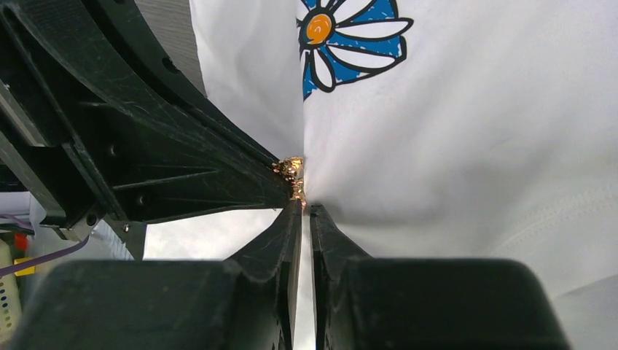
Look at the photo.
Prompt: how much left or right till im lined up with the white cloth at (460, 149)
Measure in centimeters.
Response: Should be 6.6 centimeters to the right.

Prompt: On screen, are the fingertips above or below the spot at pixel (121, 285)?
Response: In the 2D image, the fingertips are above the spot at pixel (121, 285).

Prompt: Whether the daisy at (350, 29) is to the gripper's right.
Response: yes

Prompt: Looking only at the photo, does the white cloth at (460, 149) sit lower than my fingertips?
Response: No.

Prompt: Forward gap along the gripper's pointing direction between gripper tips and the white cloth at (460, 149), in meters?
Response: 0.010 meters more.

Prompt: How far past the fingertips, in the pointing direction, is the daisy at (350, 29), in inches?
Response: Still 2.7 inches.

